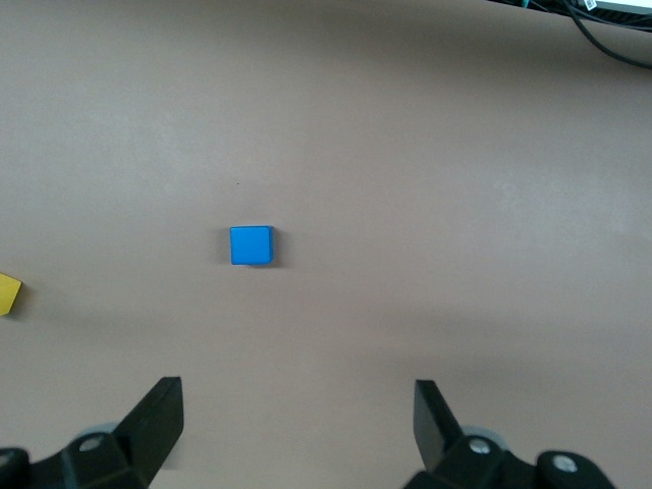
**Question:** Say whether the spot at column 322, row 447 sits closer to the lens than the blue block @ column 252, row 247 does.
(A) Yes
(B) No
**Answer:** B

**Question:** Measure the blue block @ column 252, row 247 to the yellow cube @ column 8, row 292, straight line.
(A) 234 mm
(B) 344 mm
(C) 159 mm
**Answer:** B

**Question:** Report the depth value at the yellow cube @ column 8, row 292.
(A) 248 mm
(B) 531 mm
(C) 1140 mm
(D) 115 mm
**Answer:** B

